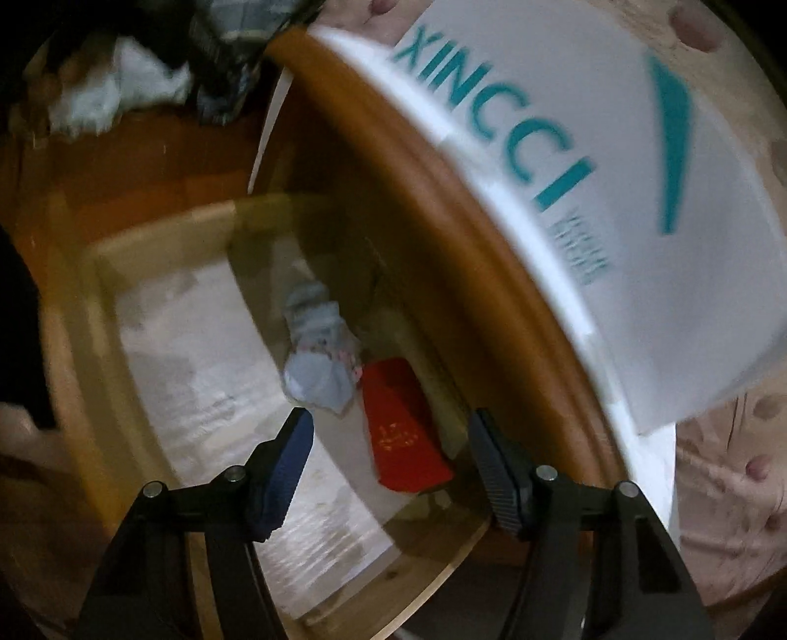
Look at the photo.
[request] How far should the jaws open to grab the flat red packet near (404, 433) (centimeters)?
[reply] Something like 6.1 cm.
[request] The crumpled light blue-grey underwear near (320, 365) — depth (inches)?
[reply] Around 9.7 in.
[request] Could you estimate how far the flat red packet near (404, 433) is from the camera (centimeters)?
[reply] I'd say 25.4 cm.
